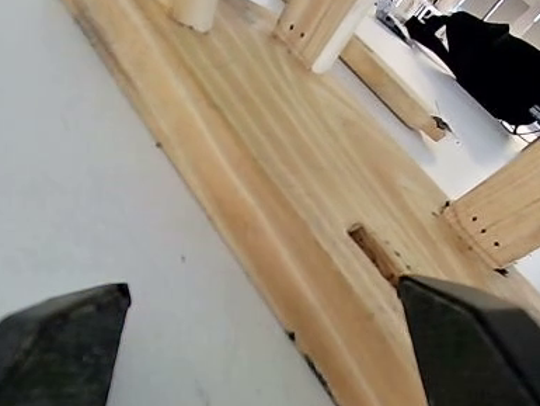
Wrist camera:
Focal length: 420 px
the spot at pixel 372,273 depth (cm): 14.3
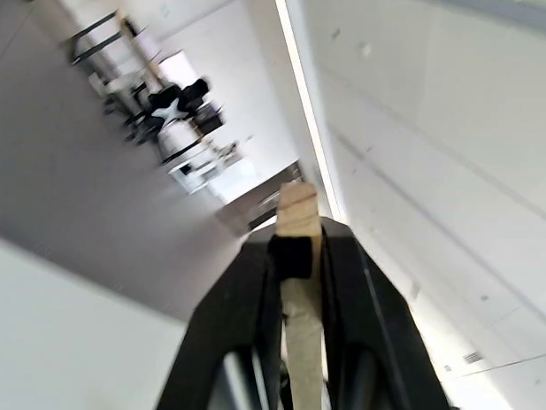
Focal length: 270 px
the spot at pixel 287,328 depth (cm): 8.6
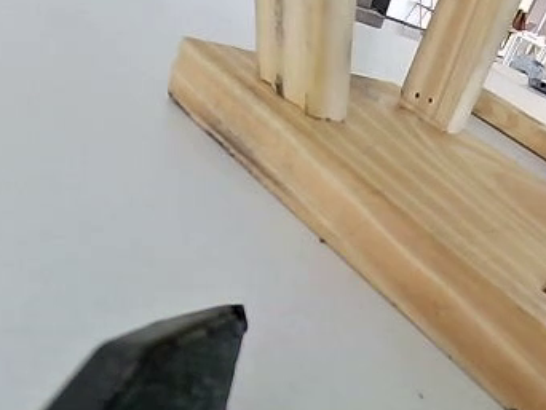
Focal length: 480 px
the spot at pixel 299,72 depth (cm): 22.5
